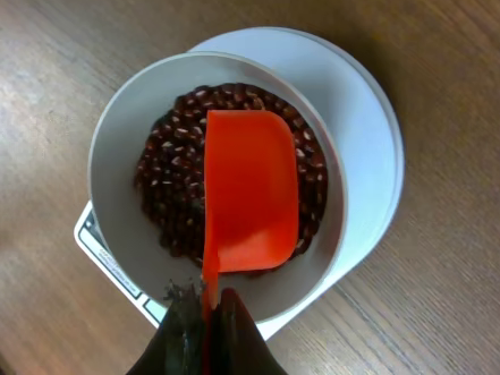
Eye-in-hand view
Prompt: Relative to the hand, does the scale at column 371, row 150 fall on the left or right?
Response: right

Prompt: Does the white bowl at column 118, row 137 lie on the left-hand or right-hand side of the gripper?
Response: left

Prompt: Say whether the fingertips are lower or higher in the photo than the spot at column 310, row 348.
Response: higher

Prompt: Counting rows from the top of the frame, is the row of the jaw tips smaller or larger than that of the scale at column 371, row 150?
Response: larger

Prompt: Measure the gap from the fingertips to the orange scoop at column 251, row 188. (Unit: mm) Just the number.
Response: 36

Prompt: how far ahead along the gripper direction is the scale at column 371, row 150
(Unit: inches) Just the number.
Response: 3.5

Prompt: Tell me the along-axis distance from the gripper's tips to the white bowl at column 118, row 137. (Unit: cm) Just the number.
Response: 10.3

